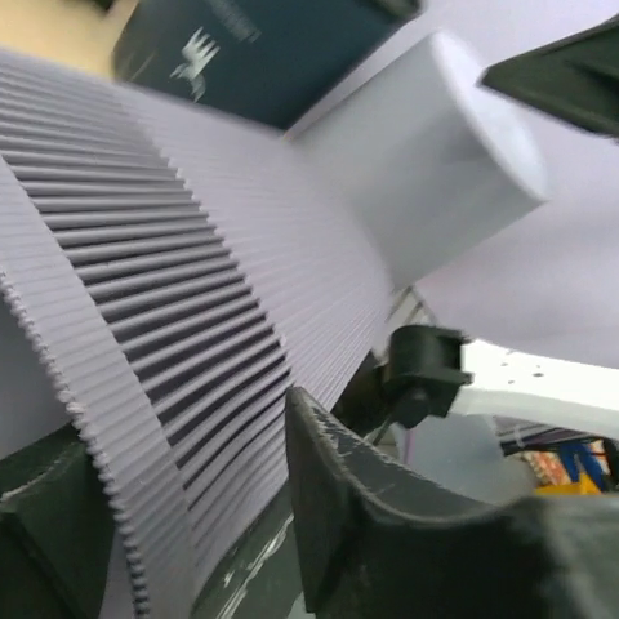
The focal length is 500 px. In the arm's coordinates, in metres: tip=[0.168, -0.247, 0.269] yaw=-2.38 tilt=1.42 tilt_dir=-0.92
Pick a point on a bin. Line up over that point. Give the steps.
Bin: at (259, 61)
Spot straight below the gripper: (208, 398)
Error right in the picture ≈ 0.109 m
Error up in the picture ≈ 0.394 m
Picture right, in the arm's axes = (cos(yaw), sin(yaw)) = (cos(-2.38), sin(-2.38)) = (-0.724, -0.690)
Picture up, in the arm's axes = (-sin(yaw), cos(yaw)) = (0.690, -0.724)
Move = error right * picture right + error up * picture up = 0.109 * (-0.724, -0.690) + 0.394 * (0.690, -0.724) = (0.193, -0.360) m
New position = tip + move = (0.168, -0.247) + (0.193, -0.360) = (0.361, -0.607) m
Distance to move = sqrt(0.193^2 + (-0.360)^2) = 0.408 m
Lined up to begin with (within 0.02 m)? 0.408 >= 0.02, so no
